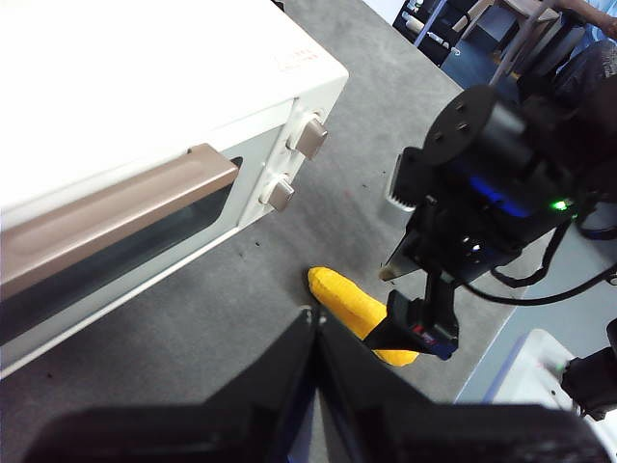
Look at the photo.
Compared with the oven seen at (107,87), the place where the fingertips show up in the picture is lower.
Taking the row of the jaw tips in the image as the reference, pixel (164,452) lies below it.
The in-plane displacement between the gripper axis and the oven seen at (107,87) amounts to 4.4 in to the left and 2.4 in up.
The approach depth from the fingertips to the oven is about 5.6 in.
